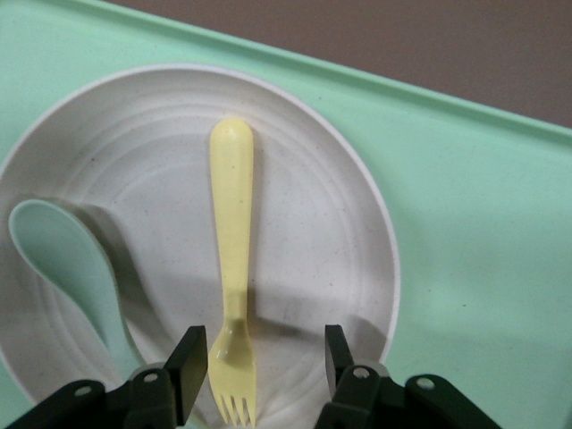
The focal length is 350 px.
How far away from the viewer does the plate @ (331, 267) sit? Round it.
~0.18 m
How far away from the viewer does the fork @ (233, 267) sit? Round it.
~0.17 m
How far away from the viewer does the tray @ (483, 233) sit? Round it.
~0.18 m
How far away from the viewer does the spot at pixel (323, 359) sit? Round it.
~0.18 m
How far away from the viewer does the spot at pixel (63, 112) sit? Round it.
~0.15 m
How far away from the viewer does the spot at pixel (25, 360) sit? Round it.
~0.17 m
